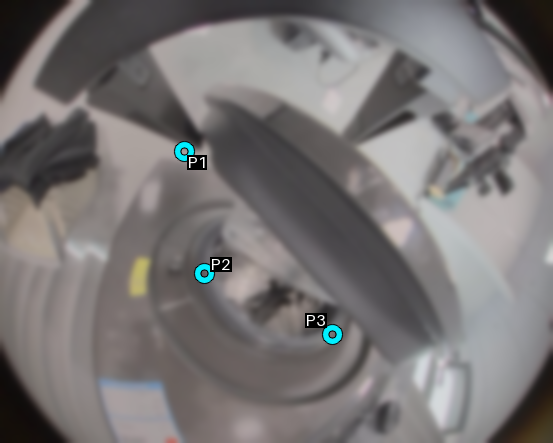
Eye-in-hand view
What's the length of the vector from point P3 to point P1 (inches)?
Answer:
26 in.
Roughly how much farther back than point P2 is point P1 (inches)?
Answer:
10 in.
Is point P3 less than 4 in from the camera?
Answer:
Nope.
